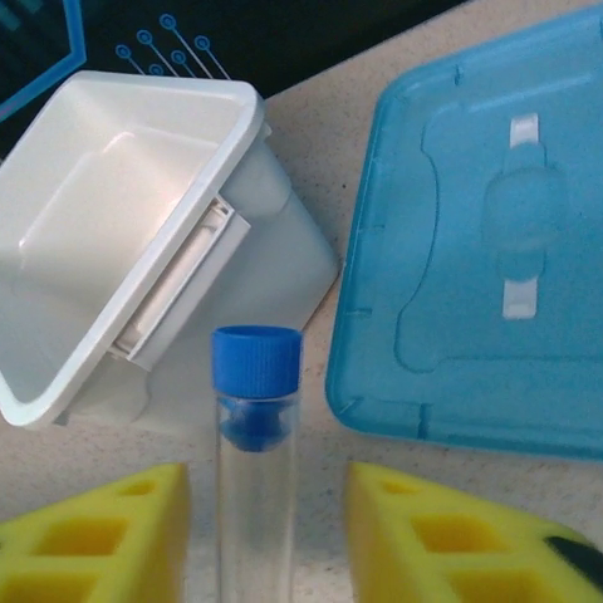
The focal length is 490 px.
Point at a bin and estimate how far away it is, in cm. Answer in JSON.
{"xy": [93, 239], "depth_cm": 54.6}
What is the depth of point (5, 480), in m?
0.541
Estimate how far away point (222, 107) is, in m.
0.301
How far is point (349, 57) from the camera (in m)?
0.553
